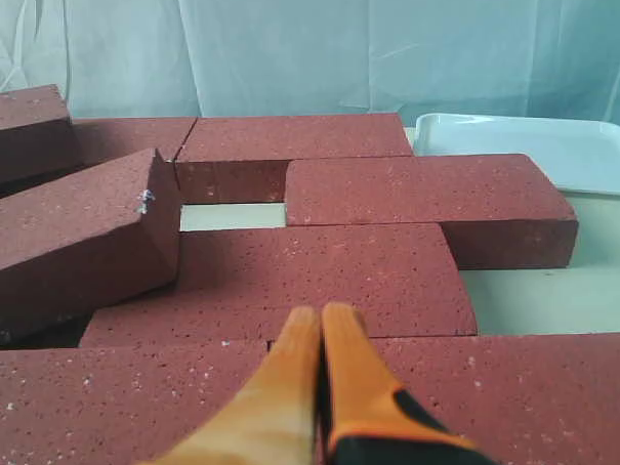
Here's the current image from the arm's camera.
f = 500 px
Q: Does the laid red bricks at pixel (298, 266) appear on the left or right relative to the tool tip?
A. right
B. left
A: B
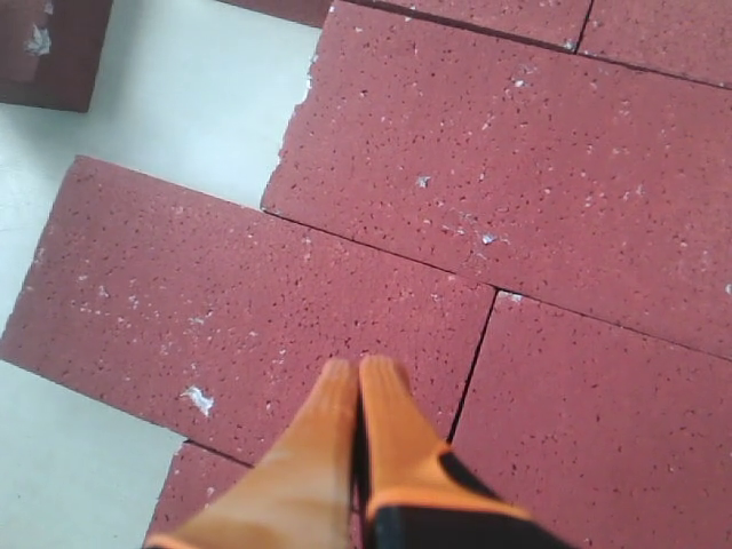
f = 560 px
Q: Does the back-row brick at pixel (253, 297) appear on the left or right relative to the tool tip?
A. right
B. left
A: B
